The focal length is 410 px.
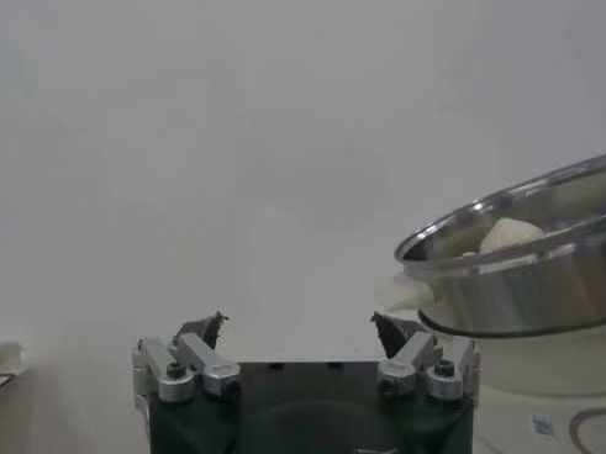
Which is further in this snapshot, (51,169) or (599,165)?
(51,169)

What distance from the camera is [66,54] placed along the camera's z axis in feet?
1.971

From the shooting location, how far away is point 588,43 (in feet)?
1.955

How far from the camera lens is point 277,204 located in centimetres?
64.0

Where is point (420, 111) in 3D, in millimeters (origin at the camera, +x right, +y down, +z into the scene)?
(173, -171, 616)

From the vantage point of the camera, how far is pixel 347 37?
600 mm

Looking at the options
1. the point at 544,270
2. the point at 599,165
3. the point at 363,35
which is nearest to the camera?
the point at 544,270

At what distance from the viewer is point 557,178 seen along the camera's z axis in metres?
0.512

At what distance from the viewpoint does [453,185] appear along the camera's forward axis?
633 millimetres

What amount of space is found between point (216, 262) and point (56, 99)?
35.8cm

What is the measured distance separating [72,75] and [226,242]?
1.156 feet

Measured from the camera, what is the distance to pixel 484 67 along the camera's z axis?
60.5 centimetres

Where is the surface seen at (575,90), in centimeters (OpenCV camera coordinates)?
(39.3, -19.7, 60.8)

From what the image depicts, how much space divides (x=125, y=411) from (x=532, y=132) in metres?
0.790

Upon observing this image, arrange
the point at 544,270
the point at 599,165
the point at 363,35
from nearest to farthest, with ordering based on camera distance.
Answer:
the point at 544,270
the point at 599,165
the point at 363,35

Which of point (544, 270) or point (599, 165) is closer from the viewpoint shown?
point (544, 270)

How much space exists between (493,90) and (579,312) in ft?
1.336

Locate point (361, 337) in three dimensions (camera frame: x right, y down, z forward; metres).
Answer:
(0.094, 0.182, 0.675)

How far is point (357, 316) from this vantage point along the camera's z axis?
66.9cm

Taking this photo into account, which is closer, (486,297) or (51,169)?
(486,297)

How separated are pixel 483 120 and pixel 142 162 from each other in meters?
0.522

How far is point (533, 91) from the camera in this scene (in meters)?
0.610

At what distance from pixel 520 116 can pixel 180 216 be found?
53.5cm
